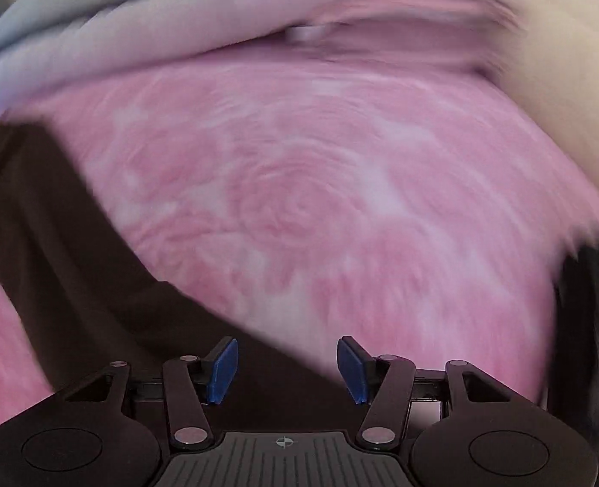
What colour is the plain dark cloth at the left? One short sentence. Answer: The cloth is dark brown.
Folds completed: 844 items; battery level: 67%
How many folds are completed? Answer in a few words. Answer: 844 items
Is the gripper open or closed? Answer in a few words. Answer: Open, with nothing gripped
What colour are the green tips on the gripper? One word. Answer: Blue
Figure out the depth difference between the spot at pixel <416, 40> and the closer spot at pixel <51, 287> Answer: 22.6 cm
